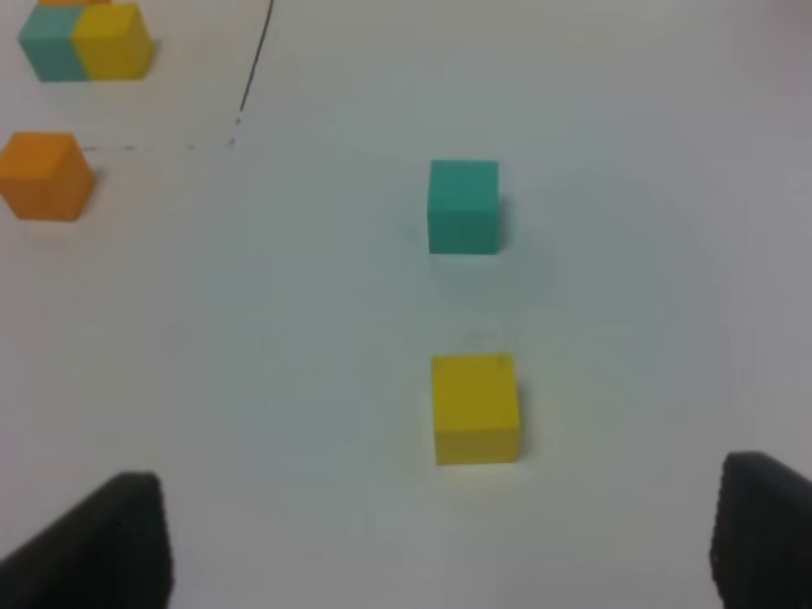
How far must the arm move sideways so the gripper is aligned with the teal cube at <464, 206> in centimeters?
right by 3.1 centimetres
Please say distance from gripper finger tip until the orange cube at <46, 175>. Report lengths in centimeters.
~41.4 centimetres
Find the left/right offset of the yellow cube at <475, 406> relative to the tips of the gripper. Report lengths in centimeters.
right by 3.0 centimetres
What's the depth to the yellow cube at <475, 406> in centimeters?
~35.5 centimetres
